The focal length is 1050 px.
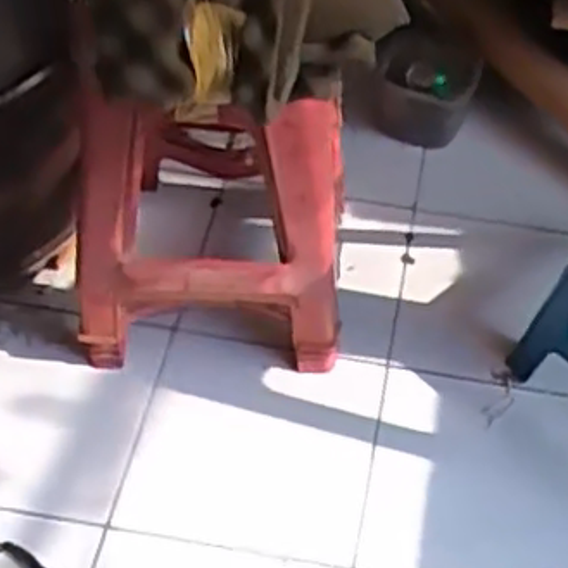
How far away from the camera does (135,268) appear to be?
142.4 cm

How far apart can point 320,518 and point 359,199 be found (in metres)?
0.641

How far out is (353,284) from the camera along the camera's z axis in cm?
173.6

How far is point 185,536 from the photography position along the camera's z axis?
143.0cm

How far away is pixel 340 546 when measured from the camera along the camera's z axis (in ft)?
4.646

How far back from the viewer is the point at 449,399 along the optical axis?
5.188 ft

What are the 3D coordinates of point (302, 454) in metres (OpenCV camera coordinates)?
(0.028, 0.245, 1.517)

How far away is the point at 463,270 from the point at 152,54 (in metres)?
0.853

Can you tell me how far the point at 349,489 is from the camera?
147.9cm

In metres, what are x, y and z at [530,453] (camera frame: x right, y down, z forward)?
(0.360, 0.247, 1.512)

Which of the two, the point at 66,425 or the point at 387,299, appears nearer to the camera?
the point at 66,425

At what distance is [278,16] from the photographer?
101.7 centimetres

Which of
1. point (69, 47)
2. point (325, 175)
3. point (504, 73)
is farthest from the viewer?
point (504, 73)

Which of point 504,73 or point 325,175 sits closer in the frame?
point 325,175

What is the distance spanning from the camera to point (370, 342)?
1646mm

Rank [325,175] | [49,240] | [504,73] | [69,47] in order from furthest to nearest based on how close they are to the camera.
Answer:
[504,73], [49,240], [69,47], [325,175]

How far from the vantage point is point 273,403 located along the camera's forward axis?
1.584 m

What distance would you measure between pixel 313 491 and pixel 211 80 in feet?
2.125

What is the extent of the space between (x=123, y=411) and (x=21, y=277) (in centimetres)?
30.3

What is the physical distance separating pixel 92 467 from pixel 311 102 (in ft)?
2.138

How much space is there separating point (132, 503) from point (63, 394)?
23.3 centimetres

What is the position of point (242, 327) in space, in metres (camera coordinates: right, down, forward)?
(-0.063, 0.066, 1.633)

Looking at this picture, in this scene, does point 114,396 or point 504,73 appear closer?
point 114,396
